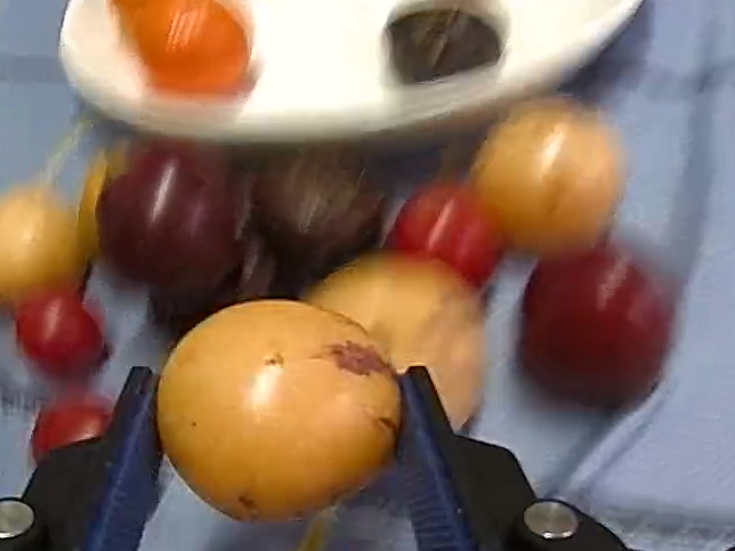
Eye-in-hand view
The tan fruit at pixel <276, 397> less wide than 80 mm? yep
how far the cherry tomato at pixel <447, 227> from the tan fruit at pixel <276, 397> ~84 mm
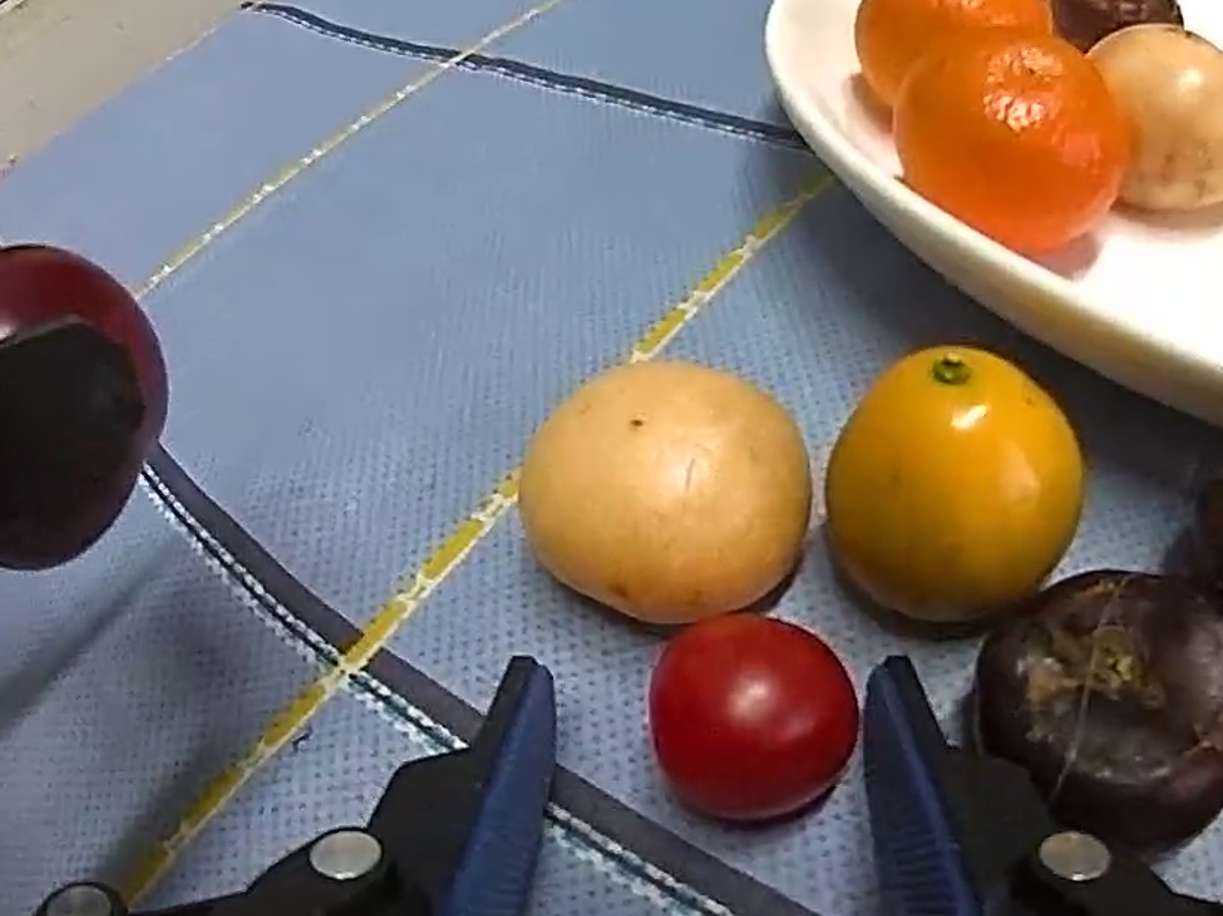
The cherry tomato at pixel <749, 702> less wide than 10 mm? nope
how far the red fruit at pixel <54, 501> from the white plate at pixel <1220, 320> ~193 mm
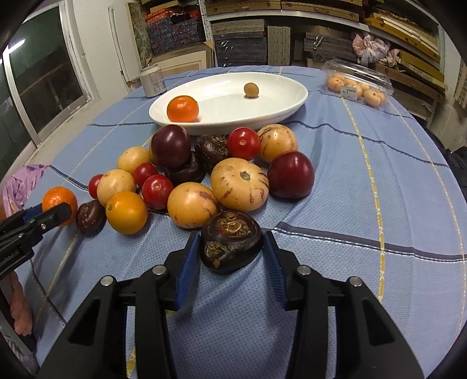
The dark purple fruit at pixel <231, 237> less wide than 100 mm? yep
how far the can at pixel <151, 78> from the white plate at pixel <226, 109> ~289 mm
